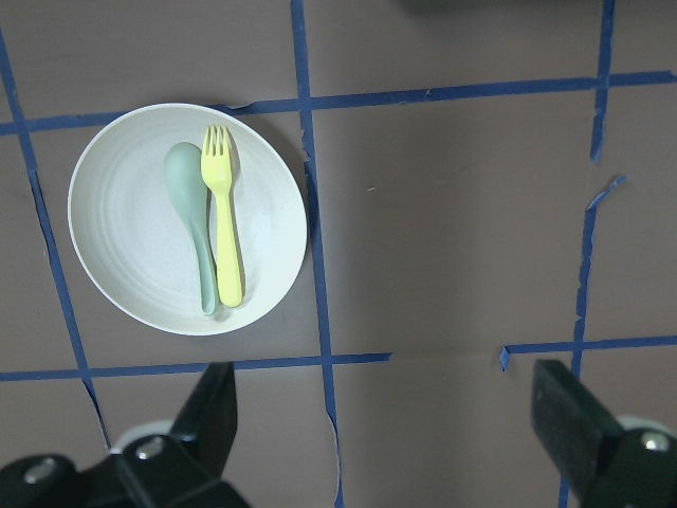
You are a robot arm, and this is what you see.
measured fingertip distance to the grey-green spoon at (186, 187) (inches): 12.0
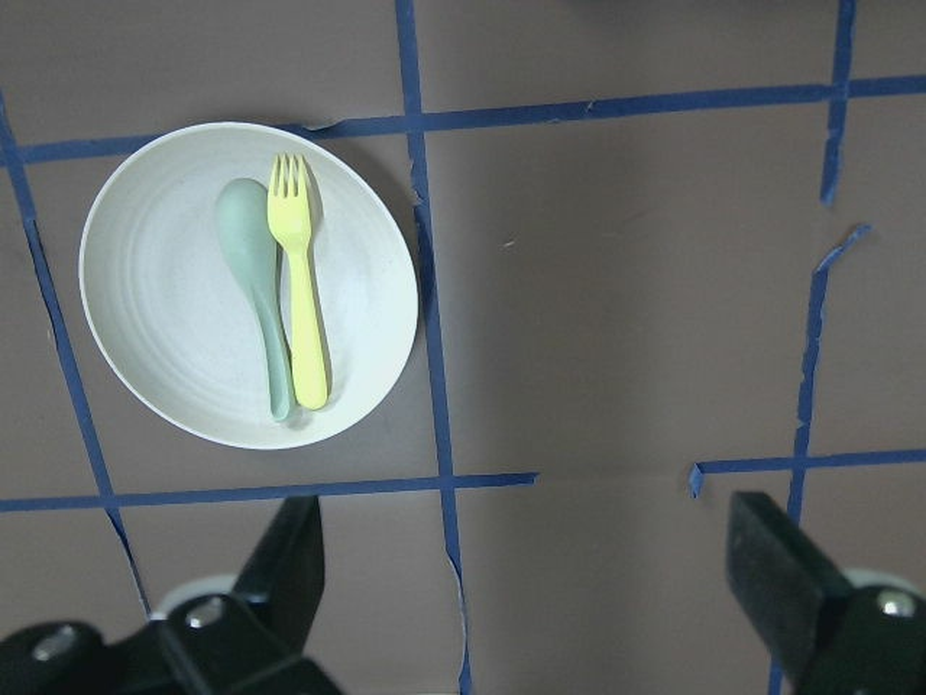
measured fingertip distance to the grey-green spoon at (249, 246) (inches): 11.6
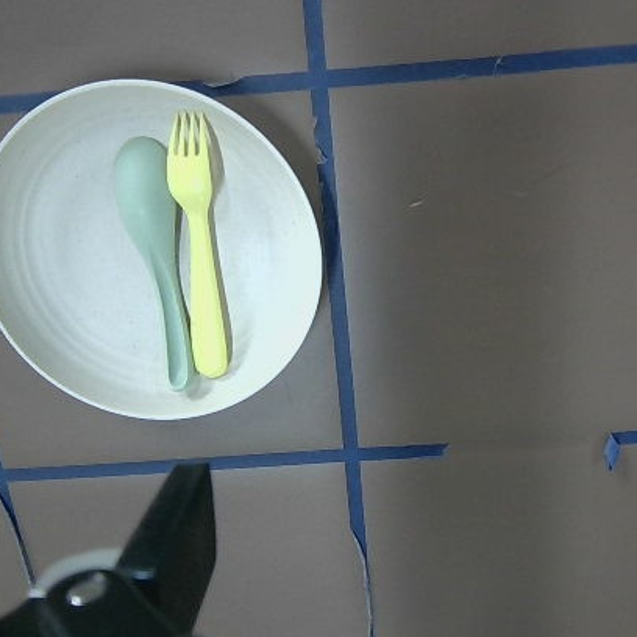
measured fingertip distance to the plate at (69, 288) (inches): 13.7
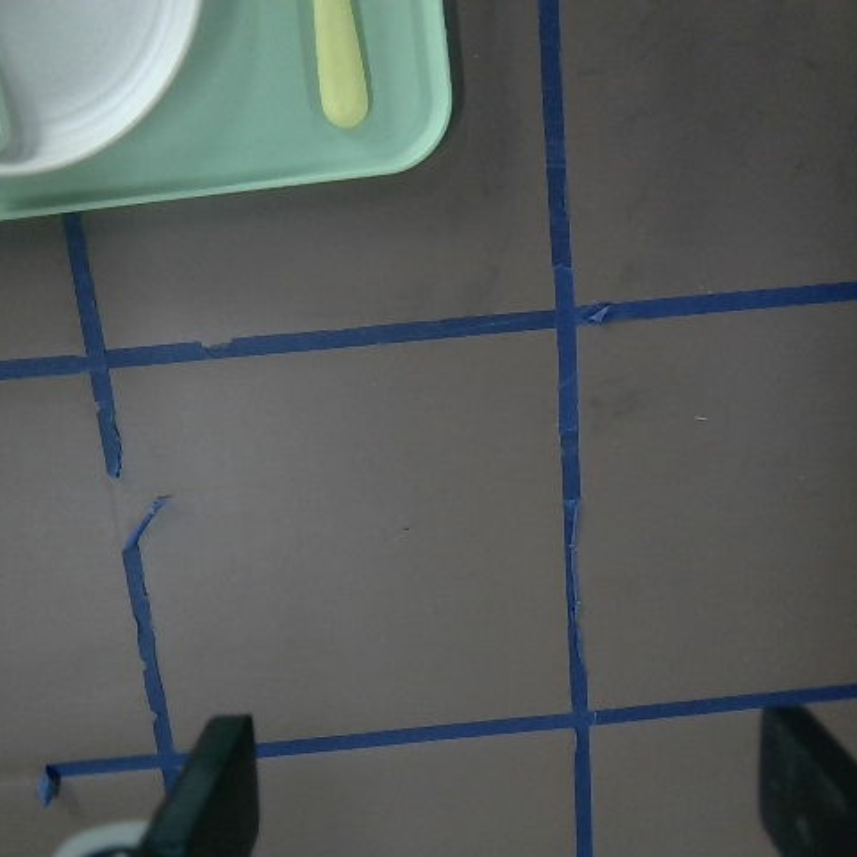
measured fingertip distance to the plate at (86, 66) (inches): 14.4
